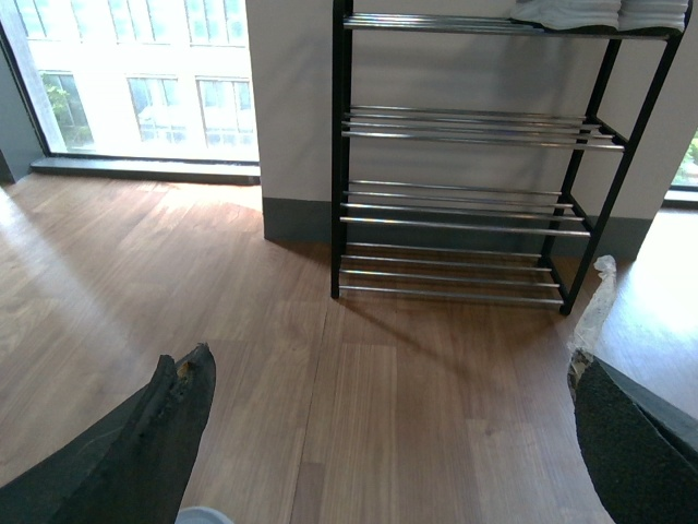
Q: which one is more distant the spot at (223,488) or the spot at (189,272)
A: The spot at (189,272)
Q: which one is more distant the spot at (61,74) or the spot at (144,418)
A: The spot at (61,74)
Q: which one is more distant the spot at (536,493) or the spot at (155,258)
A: The spot at (155,258)
